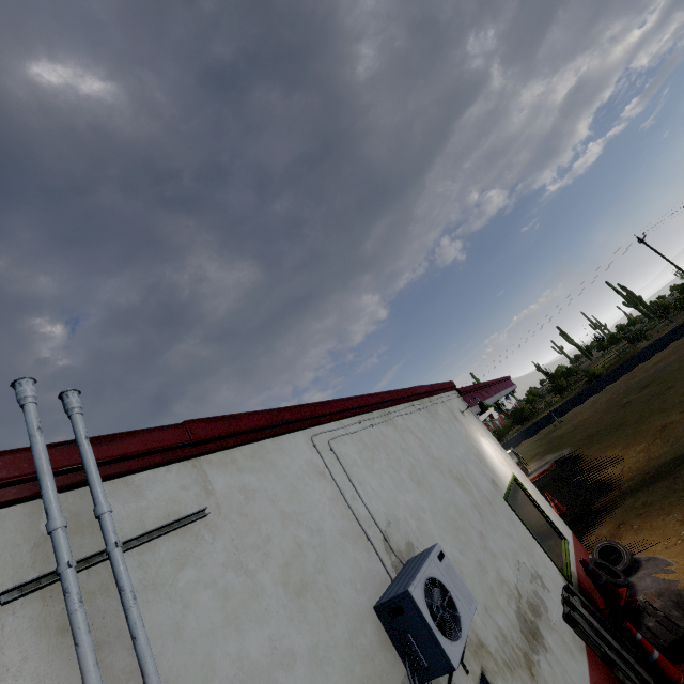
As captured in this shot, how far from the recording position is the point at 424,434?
5.78 meters

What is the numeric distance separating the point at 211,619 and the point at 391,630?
1411mm

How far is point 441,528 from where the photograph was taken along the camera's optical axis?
164 inches

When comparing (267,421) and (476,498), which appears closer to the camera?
(267,421)

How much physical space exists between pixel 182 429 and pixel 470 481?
4.98 metres

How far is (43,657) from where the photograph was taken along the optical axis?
4.65 ft

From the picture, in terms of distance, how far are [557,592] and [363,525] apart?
4.13 m

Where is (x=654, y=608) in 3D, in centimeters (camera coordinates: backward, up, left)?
(-560, -436, -512)

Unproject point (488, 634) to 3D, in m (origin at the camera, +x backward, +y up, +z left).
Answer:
(-3.44, -2.94, -1.48)

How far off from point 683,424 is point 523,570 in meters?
11.0

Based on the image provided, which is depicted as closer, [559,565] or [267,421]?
[267,421]

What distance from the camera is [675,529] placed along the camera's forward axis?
6.99m

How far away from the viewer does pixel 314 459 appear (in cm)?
342

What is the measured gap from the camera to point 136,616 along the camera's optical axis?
160 cm

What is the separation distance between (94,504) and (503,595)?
4541 mm

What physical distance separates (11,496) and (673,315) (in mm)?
49348

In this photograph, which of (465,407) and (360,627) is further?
(465,407)

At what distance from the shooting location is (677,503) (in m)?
7.74

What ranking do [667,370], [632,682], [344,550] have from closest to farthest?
[344,550] → [632,682] → [667,370]

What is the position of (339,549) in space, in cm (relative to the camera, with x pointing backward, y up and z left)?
(-286, -174, 2)

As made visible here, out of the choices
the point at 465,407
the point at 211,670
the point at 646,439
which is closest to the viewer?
the point at 211,670

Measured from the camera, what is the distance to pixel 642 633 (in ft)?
16.8

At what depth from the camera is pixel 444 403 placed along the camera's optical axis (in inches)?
306
